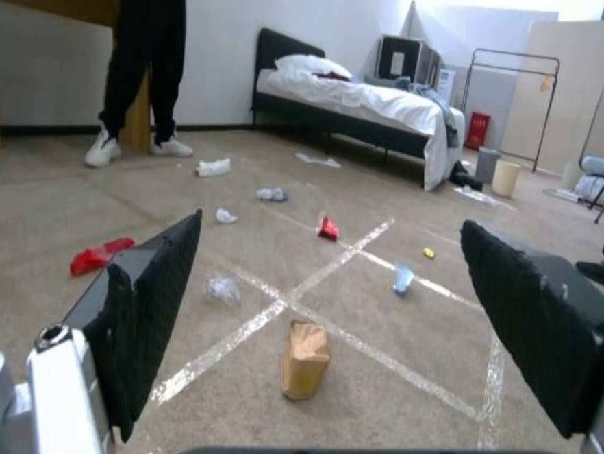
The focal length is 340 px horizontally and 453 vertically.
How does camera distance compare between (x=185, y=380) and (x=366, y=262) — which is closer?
(x=185, y=380)

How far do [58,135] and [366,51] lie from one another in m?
4.794

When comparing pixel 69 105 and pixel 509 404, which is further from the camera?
pixel 69 105

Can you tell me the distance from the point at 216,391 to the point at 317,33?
14.156 ft

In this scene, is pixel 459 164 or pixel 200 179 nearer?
pixel 200 179

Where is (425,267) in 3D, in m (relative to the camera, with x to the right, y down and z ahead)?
(0.560, 0.138, 1.498)

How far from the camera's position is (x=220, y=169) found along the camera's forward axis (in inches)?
83.22

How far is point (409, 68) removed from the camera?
597.8 centimetres

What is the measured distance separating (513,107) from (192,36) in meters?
5.547

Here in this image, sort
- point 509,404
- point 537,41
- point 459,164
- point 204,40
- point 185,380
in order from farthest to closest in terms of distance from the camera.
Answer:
point 537,41 > point 459,164 > point 204,40 > point 509,404 > point 185,380

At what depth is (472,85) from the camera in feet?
20.689

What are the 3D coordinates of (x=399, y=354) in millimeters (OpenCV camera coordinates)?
(284, 278, 961)

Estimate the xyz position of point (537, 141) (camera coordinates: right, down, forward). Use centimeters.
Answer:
(402.9, -109.4, 561.6)

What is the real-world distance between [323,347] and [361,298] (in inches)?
16.81

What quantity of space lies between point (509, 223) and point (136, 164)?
2555 mm

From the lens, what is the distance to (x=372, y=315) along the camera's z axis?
3.631 feet

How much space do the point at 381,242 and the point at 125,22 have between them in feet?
5.310

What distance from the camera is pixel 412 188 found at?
9.003ft

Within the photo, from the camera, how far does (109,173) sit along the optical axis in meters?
1.786

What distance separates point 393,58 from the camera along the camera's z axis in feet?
20.028

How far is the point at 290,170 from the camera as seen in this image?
100.18 inches

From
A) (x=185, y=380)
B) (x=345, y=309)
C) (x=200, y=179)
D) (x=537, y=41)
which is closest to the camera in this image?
(x=185, y=380)

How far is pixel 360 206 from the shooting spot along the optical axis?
2.094 m
